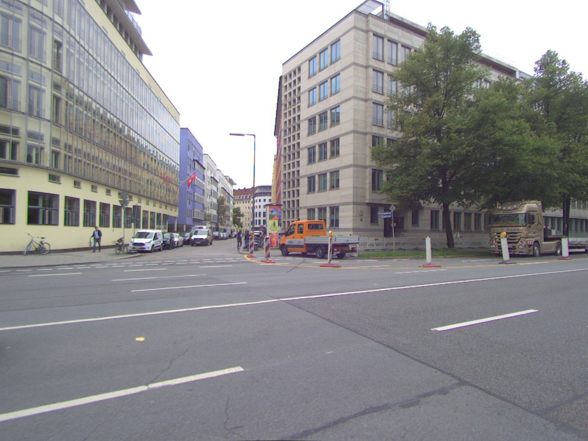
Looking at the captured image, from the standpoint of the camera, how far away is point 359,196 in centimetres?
3371

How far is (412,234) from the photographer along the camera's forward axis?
34.8 metres

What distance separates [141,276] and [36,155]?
15792mm

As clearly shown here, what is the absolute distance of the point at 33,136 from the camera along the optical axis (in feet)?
68.7

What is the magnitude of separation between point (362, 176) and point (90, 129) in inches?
912

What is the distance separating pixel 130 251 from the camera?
2449cm

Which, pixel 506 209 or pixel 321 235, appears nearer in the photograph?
pixel 321 235

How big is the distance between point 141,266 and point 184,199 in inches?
1865

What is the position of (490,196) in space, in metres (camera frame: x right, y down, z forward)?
(17.65, -2.07, 33.27)

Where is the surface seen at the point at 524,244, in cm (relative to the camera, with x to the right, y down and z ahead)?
(1558, 156, 2516)

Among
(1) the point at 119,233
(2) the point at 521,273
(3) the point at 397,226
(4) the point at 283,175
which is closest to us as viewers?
(2) the point at 521,273

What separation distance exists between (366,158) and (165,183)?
2738cm

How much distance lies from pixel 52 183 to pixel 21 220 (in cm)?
304

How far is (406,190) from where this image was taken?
26.8 metres

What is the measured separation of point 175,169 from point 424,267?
45.0m

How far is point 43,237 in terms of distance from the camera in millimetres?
21602

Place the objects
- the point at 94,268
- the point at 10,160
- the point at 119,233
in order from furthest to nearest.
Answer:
the point at 119,233, the point at 10,160, the point at 94,268

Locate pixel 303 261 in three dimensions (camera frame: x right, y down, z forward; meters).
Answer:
(0.42, 1.83, 16.64)

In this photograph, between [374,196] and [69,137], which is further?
[374,196]

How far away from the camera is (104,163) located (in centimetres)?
2919

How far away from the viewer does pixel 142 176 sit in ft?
124

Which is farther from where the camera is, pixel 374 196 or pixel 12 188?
pixel 374 196

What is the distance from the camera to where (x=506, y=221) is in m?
25.6
